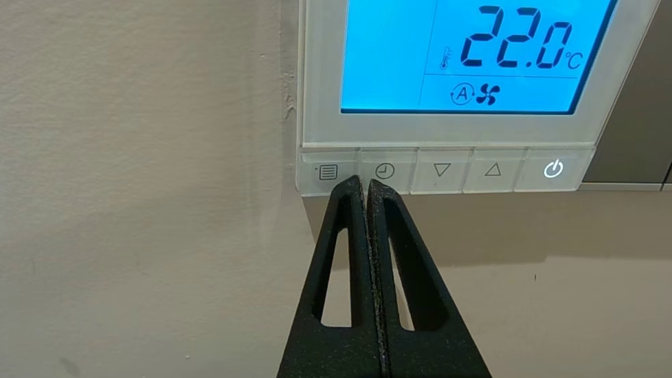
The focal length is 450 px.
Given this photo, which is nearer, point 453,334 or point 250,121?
point 453,334

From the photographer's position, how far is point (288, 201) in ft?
0.478

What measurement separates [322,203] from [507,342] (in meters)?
0.119

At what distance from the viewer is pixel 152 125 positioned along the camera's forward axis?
0.414 feet

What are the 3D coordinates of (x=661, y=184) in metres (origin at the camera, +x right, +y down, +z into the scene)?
(0.103, -0.001, 0.141)

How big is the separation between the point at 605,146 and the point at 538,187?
0.072 feet

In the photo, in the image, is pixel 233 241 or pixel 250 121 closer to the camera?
pixel 250 121

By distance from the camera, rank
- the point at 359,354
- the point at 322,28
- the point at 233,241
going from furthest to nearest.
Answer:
the point at 233,241, the point at 322,28, the point at 359,354

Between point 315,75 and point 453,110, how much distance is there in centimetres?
3.8

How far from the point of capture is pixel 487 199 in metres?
0.157

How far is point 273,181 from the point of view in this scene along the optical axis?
0.141 m

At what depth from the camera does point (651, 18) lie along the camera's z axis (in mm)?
112

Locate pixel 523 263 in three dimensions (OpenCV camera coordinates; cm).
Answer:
(7.4, 3.0, 17.6)

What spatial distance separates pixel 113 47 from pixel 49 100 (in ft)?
0.079

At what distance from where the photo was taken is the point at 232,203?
143mm

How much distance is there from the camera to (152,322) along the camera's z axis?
166 mm

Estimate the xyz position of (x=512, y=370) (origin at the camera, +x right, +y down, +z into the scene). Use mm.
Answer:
(86, 89, 215)

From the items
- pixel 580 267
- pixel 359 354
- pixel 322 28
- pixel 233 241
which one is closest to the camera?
pixel 359 354

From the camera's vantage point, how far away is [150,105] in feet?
0.404

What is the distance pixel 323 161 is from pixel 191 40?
46 mm

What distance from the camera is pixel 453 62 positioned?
11.2 centimetres

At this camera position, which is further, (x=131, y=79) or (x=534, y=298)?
(x=534, y=298)

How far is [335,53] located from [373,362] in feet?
0.228
